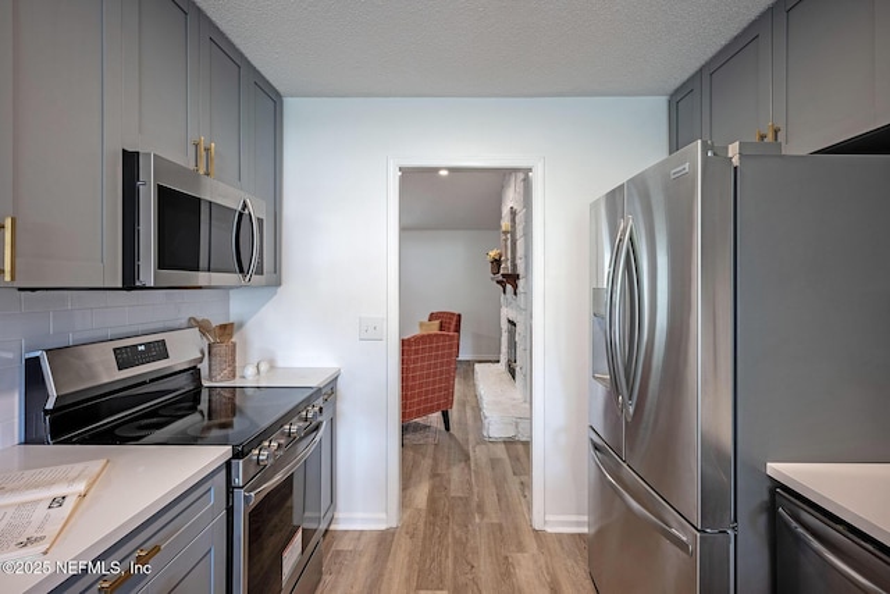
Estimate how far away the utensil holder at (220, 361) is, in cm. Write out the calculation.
Endpoints: (221, 342), (221, 382)
Physical size ≈ 18.8 cm
Apparent size = 382 − 342 = 40 px
Focal length ≈ 490 px
Depth = focal length × physical size / apparent size = 490 × 18.8 / 40 = 230.3 cm
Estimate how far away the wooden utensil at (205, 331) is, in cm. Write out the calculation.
Endpoints: (189, 317), (218, 341)
Physical size ≈ 17.8 cm
Apparent size = √((218 − 189)² + (341 − 317)²) = 38 px
Depth = focal length × physical size / apparent size = 490 × 17.8 / 38 = 229.5 cm
